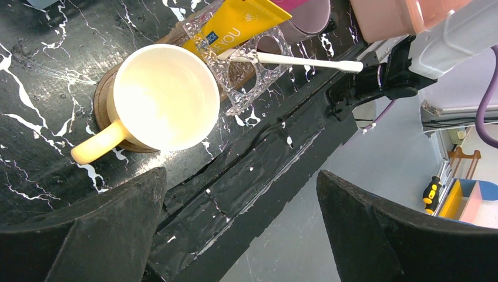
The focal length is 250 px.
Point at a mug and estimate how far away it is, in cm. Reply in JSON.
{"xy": [163, 95], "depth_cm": 19.9}
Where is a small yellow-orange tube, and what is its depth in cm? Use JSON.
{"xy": [244, 17], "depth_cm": 19.7}
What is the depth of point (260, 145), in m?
0.41
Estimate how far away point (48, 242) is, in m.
0.06
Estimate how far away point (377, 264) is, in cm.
8.3
